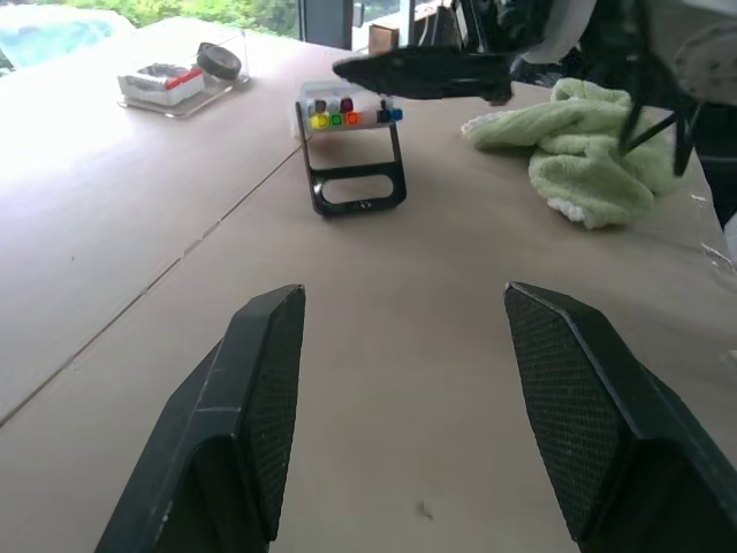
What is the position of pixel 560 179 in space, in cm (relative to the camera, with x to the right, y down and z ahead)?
(15.7, -8.6, 37.8)

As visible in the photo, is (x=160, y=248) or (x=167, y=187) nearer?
(x=160, y=248)

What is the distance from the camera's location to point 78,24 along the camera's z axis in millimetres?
883

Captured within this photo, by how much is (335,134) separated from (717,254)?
0.348 metres

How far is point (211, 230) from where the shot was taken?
0.346 m

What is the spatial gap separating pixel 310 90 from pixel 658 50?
24.1 cm

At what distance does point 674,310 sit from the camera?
0.309 meters

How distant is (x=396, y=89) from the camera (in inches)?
10.11

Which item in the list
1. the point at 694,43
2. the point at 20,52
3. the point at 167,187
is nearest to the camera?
the point at 694,43

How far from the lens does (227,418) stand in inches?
2.39

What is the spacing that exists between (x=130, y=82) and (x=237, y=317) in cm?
51.9

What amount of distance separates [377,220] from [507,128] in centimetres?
16.4

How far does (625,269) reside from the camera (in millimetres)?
338

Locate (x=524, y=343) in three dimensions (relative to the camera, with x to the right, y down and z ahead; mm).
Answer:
(32, 13, 95)

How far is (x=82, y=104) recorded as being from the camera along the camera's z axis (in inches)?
19.21

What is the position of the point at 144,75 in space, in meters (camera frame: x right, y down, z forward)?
(-0.242, -0.221, 0.478)

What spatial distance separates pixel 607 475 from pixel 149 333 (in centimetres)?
26.6

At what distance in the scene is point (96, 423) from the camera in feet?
0.748

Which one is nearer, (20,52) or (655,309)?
(655,309)

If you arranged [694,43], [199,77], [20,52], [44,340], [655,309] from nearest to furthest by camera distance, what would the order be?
1. [694,43]
2. [44,340]
3. [655,309]
4. [199,77]
5. [20,52]

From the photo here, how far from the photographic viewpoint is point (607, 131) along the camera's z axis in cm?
38.9

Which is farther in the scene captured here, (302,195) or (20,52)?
(20,52)

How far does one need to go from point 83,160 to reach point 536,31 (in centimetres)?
38.8
